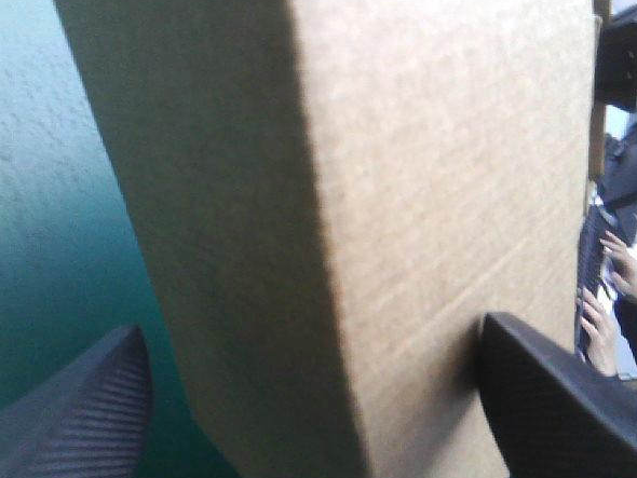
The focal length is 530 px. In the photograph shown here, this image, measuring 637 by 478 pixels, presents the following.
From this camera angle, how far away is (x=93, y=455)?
0.093m

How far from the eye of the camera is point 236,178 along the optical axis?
0.090m

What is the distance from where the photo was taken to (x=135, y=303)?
35.3cm

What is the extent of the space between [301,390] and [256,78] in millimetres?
59

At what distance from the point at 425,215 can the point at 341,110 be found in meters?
0.030

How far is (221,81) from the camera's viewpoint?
0.082 metres

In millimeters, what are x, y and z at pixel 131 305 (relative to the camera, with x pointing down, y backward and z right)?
(44, -351, -123)

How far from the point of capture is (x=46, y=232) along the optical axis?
1.070 ft

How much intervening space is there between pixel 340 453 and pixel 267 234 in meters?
0.045

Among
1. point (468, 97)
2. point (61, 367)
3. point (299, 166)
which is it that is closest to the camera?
point (299, 166)

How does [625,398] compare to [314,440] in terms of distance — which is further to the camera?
[314,440]

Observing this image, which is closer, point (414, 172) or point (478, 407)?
point (414, 172)

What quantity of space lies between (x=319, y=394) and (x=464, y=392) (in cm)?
4.1

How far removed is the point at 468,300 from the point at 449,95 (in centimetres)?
4.5

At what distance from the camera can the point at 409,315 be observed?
0.099 m

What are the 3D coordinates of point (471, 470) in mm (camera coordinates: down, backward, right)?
(57, -136, 37)

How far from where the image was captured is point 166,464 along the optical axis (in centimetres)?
33.9

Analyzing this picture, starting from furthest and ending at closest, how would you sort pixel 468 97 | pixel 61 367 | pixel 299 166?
pixel 61 367 > pixel 468 97 > pixel 299 166

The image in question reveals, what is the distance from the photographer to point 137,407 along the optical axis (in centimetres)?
11.2

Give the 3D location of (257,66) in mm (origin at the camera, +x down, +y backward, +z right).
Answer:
(-24, -75, -9)

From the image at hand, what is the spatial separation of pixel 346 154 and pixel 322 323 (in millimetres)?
29

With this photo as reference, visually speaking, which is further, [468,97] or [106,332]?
[106,332]

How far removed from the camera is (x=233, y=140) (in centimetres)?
8.6
